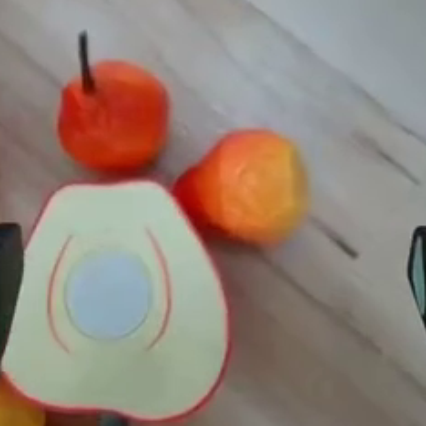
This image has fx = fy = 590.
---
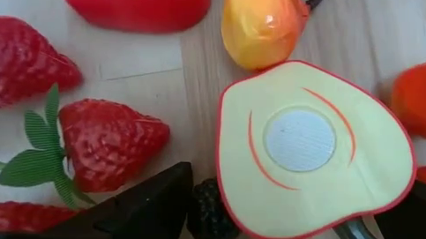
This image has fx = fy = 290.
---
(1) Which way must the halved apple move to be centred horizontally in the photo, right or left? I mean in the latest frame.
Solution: left
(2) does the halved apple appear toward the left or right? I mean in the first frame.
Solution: left
